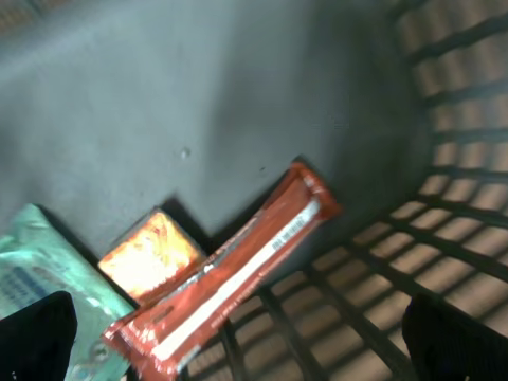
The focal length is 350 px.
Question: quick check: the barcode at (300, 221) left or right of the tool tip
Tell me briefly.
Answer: Should be right.

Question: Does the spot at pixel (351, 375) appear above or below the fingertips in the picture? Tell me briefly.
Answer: In the picture, the spot at pixel (351, 375) is below the fingertips.

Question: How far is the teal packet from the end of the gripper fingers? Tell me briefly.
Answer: roughly 17.7 cm

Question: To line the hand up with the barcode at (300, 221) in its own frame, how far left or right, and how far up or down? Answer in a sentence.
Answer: Move 4.3 cm right and 5.0 cm down.

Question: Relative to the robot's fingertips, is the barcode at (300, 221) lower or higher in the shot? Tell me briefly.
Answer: In the shot, the barcode at (300, 221) appears higher than the robot's fingertips.

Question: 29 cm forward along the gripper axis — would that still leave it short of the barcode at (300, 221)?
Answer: no

